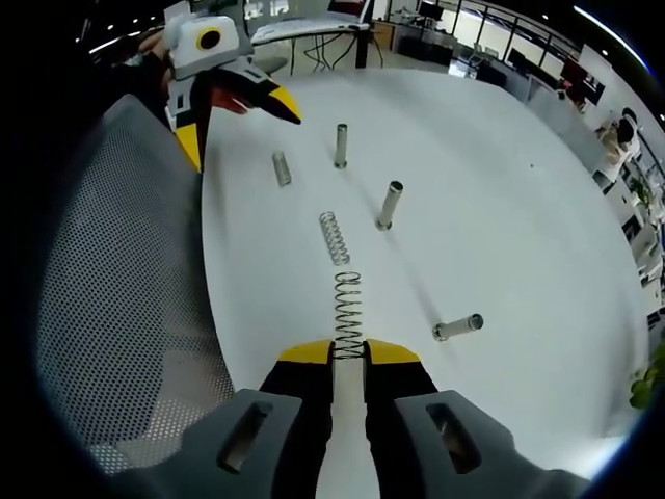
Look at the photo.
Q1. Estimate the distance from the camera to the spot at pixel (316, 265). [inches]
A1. 7.9 in

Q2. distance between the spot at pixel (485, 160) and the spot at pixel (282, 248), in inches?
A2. 14.1 in

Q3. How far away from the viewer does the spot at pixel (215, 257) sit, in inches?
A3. 7.9 in

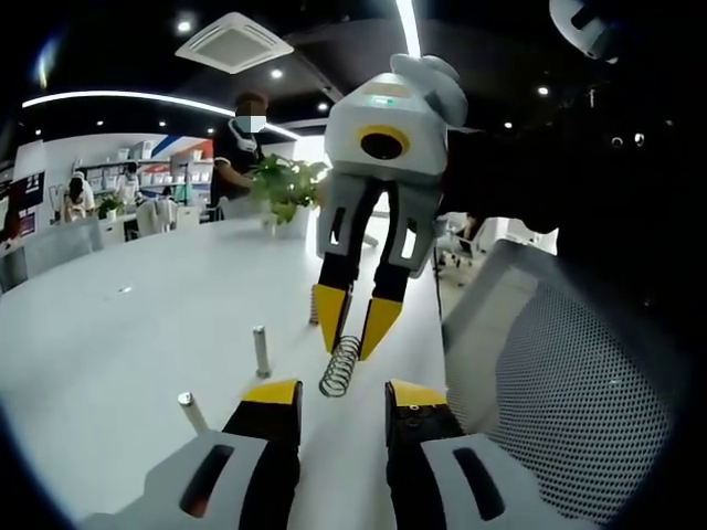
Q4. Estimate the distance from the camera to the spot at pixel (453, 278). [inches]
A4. 122.4 in

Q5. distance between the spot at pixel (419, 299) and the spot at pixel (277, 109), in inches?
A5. 200.1 in

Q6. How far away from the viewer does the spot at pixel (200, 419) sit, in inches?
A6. 4.5 in

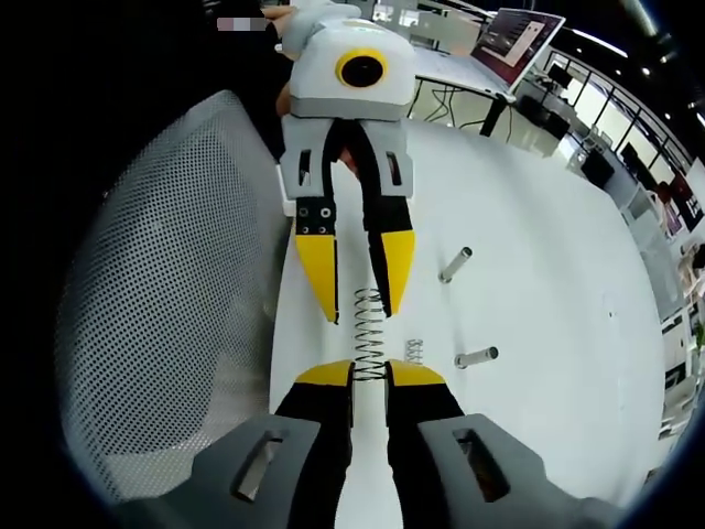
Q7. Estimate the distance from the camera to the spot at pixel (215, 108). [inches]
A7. 6.1 in

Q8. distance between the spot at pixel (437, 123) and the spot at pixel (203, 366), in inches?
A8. 24.5 in

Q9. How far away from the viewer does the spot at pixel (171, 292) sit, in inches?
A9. 5.2 in

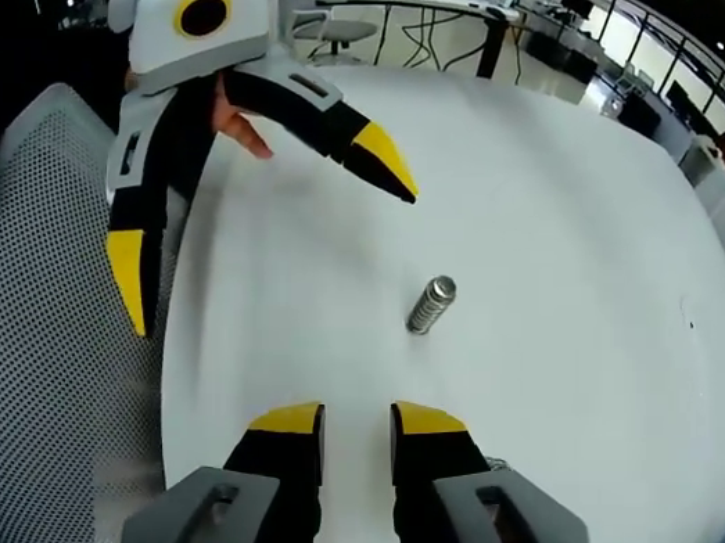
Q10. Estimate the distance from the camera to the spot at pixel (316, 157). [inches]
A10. 10.4 in

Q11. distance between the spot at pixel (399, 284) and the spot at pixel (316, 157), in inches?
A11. 5.9 in

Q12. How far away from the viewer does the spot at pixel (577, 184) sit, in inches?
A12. 11.3 in

